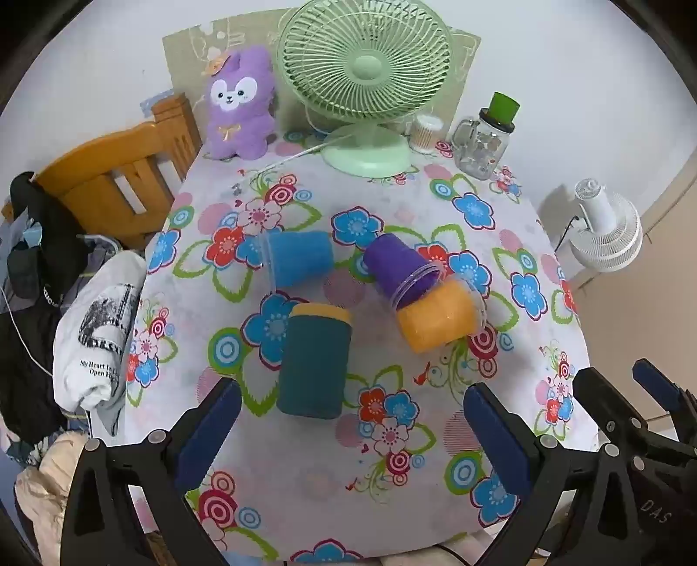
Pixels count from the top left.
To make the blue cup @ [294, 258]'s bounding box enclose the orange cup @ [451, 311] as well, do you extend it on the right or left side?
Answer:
right
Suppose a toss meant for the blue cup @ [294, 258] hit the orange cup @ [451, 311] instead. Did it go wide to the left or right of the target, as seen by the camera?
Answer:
right
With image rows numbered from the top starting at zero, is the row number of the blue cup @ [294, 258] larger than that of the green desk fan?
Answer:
yes
